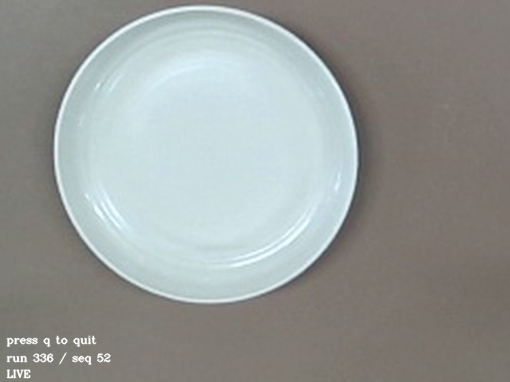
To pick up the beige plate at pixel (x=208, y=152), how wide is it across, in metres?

about 0.200 m

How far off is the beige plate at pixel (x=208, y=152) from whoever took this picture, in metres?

about 0.551 m

